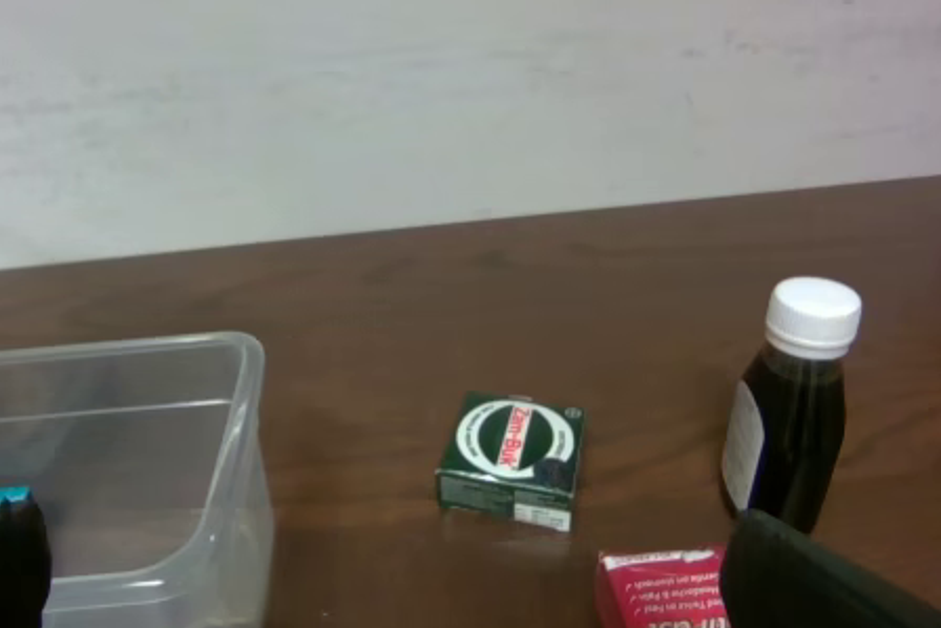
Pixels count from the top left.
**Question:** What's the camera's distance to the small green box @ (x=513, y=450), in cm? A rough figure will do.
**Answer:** 32 centimeters

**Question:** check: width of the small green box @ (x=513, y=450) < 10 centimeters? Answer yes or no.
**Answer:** yes

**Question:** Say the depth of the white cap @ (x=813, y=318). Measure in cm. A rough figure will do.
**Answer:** 25 centimeters

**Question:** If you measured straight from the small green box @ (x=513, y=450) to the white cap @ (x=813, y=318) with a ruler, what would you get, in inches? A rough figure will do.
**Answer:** 5 inches

